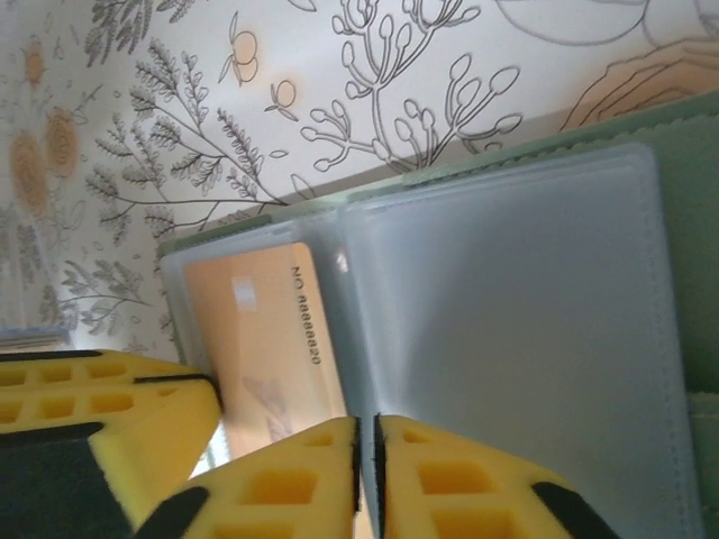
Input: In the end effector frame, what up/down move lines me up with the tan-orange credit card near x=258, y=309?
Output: up 1.2 cm
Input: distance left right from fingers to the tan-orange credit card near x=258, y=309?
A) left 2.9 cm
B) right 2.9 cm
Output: A
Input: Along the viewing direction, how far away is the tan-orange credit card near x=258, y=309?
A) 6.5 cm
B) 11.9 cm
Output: B
